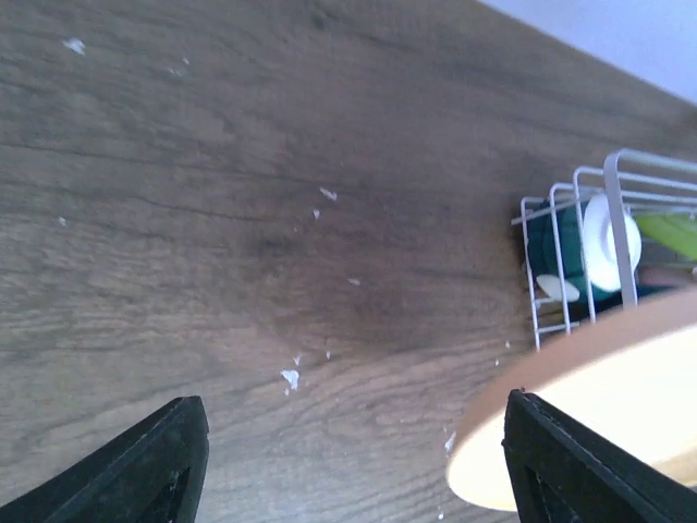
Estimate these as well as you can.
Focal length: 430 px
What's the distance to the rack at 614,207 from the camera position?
~13.2 inches
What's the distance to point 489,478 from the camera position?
~8.2 inches
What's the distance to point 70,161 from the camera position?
~9.7 inches
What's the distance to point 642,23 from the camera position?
~20.1 inches
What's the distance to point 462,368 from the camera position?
~15.0 inches
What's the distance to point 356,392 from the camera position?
~12.8 inches
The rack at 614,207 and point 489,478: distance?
~9.5 inches
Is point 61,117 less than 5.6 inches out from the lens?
no
